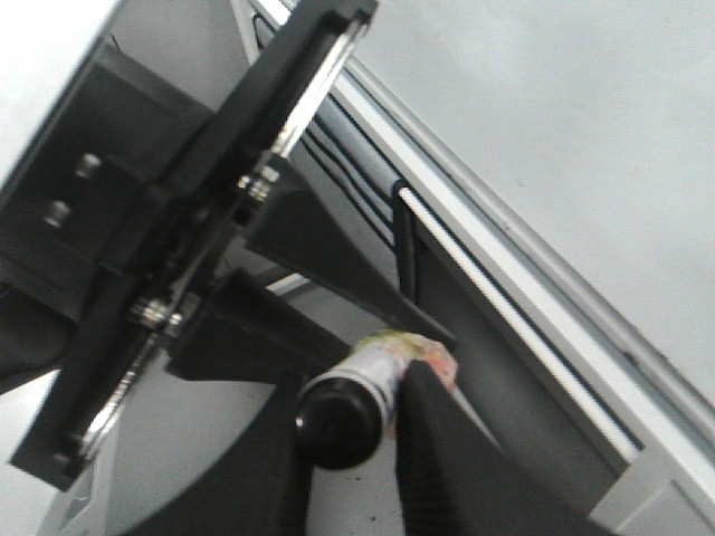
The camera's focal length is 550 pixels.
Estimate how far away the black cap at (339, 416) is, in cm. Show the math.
True size ≈ 1.4 cm
Edges: (339, 377), (339, 468)
Apparent size = 468 - 377 = 91 px
Depth = focal length × true size / apparent size = 550 × 1.4 / 91 = 8.5 cm
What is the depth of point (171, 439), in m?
1.160
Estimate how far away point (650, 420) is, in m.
0.300
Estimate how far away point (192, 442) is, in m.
1.152
